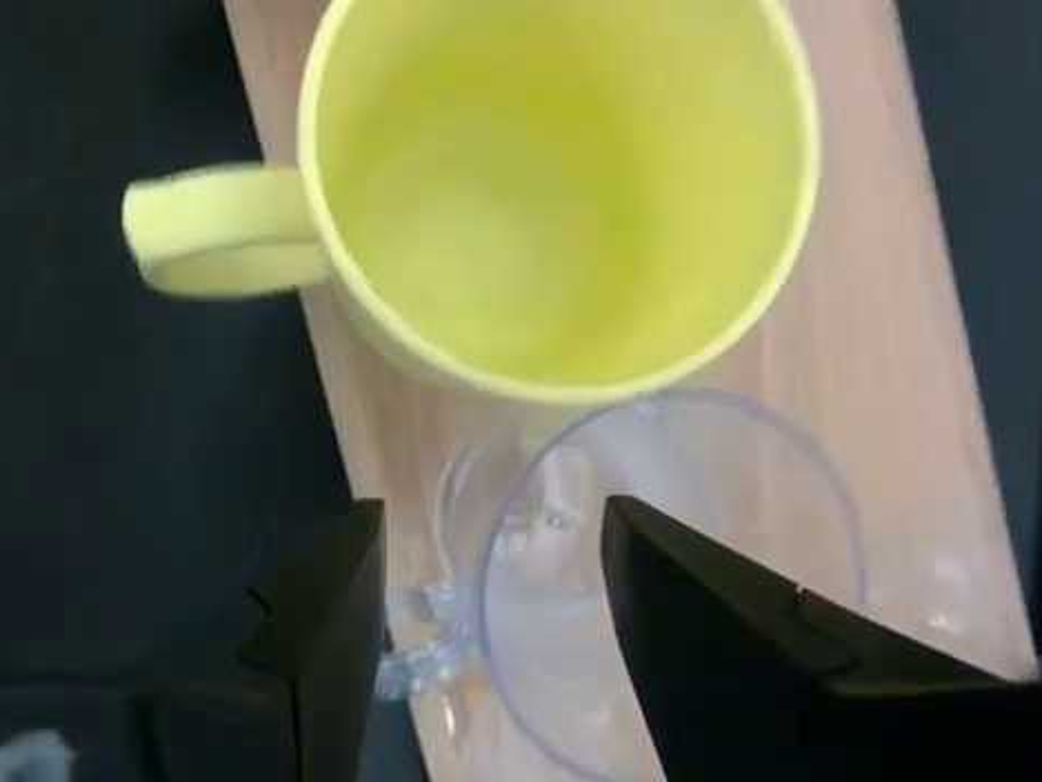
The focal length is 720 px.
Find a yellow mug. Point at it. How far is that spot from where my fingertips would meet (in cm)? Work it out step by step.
Where the fingertips would meet: at (492, 523), depth ≈ 10.9 cm
Yellow mug: at (565, 165), depth ≈ 18.8 cm
Ahead = object depth − fingertip depth = 18.8 − 10.9 = 7.9 cm
Right of the fingertips ≈ 2.7 cm
Down from the fingertips ≈ -8.1 cm
Distance = √(ahead² + right² + down²) = √(7.9² + 2.7² + (-8.1)²) = 11.6 cm
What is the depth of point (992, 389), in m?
0.28
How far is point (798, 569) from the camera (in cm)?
22.1
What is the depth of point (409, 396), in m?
0.20
